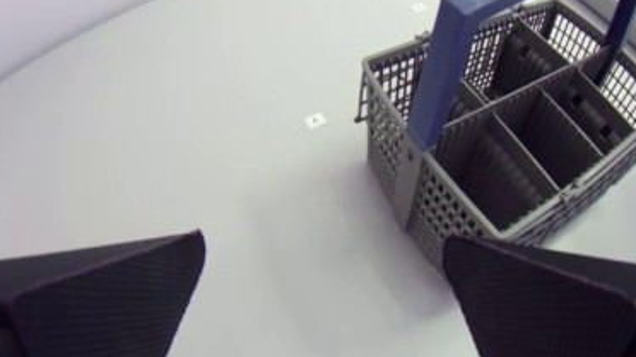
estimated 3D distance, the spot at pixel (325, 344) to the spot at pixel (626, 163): 269mm
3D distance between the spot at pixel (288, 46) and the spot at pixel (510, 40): 256mm
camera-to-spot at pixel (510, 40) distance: 301mm
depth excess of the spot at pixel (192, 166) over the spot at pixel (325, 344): 94mm
